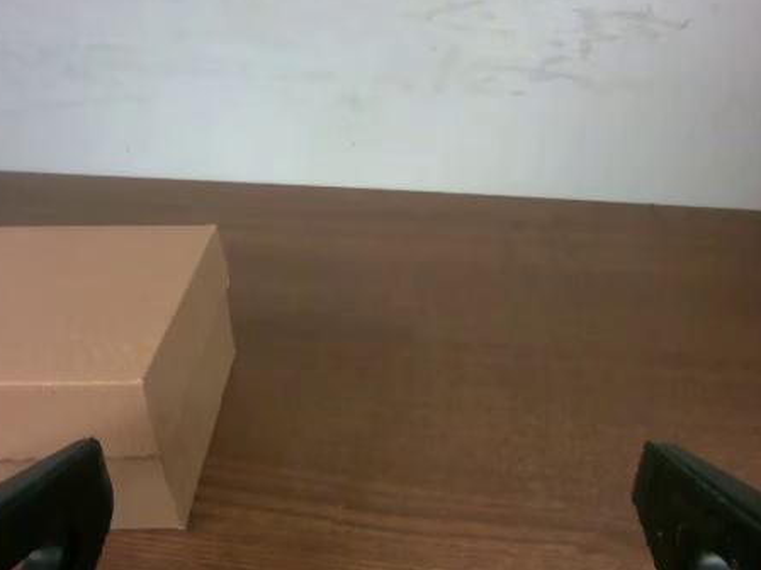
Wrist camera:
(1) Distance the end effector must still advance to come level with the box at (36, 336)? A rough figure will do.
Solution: 13 centimetres
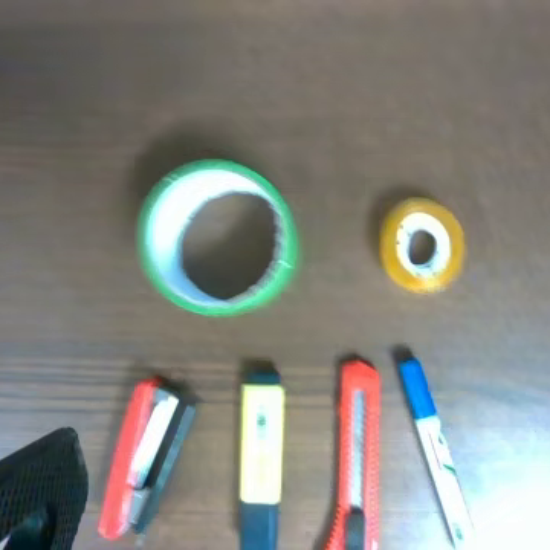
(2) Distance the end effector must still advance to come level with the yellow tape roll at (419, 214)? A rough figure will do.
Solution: 23 centimetres
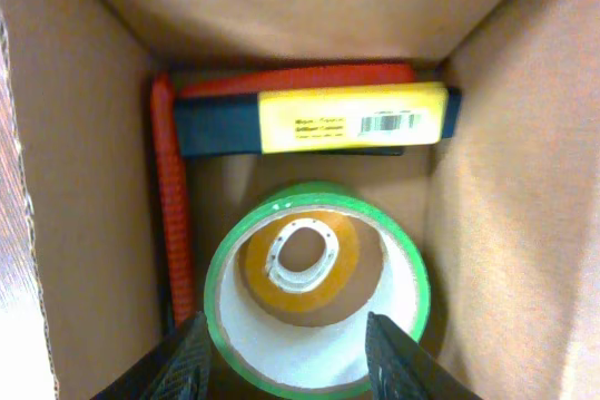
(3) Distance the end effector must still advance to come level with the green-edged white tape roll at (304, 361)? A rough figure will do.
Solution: 5 centimetres
